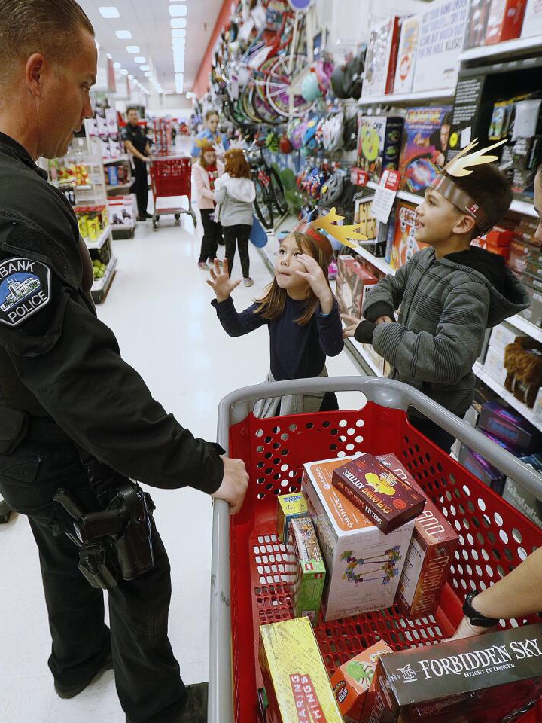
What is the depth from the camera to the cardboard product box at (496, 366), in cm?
224.6
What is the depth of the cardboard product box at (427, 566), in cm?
102.5
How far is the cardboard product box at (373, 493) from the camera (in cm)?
98.3
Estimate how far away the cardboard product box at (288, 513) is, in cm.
113.3
